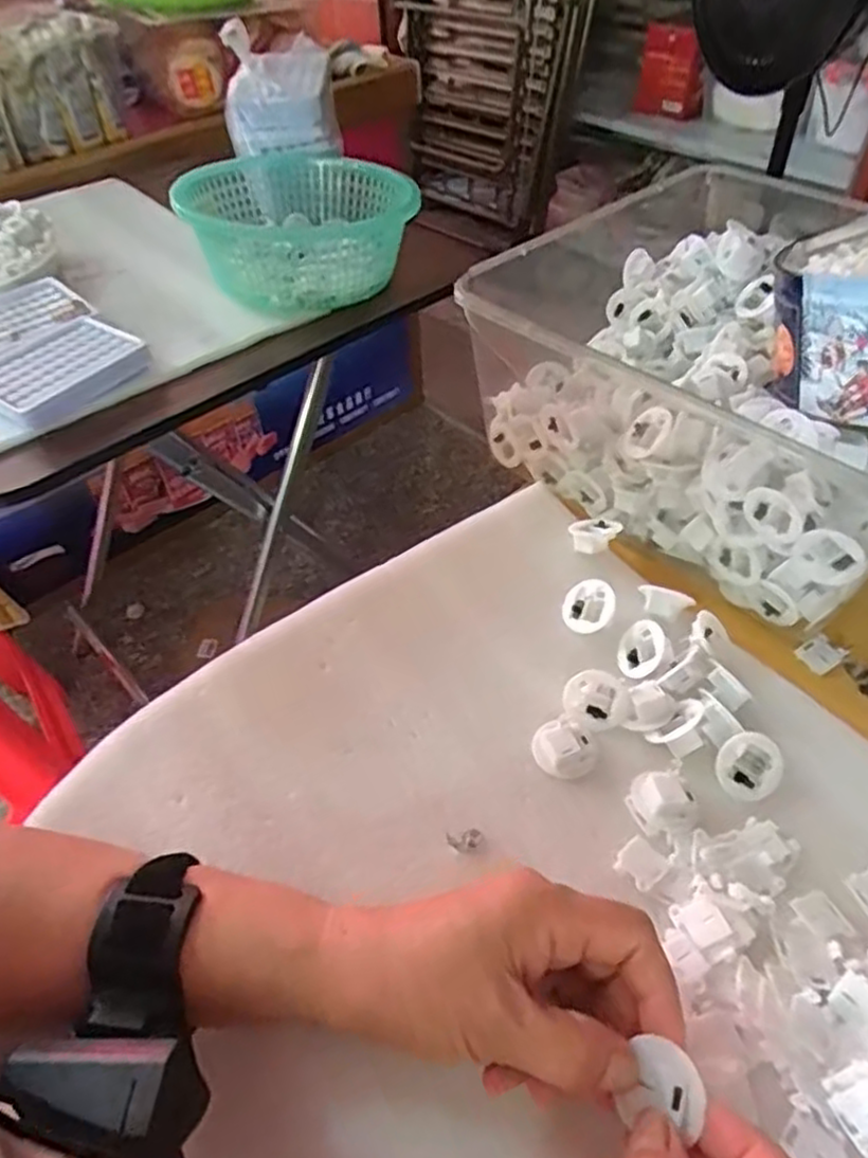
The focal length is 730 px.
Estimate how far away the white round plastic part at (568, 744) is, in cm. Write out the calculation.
Endpoints: (530, 748), (598, 748)
Physical span ≈ 3.5 cm
Apparent span = 598 - 530 = 68 px
Distance from the camera = focal length · physical span / apparent span = 730 · 3.5 / 68 = 37.6 cm
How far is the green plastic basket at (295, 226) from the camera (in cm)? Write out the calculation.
Endpoints: (169, 202), (421, 202)
Physical span ≈ 26.5 cm
Apparent span = 421 - 169 = 252 px
Distance from the camera = focal length · physical span / apparent span = 730 · 26.5 / 252 = 76.8 cm
